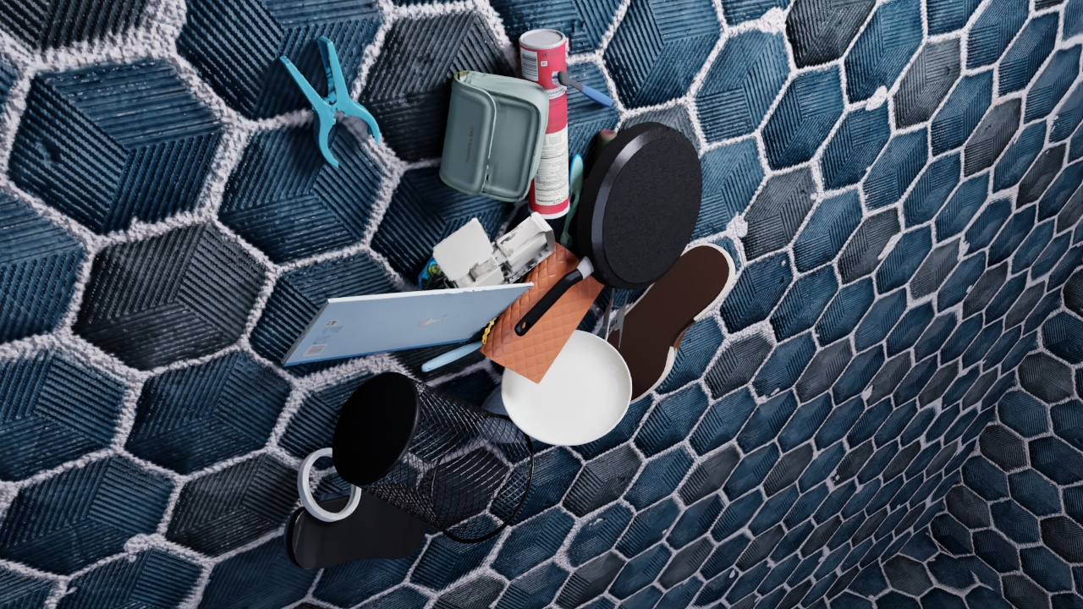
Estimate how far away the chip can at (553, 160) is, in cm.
89.6
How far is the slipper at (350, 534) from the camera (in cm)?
108.0
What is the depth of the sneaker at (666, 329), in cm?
122.5
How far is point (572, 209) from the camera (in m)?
1.000
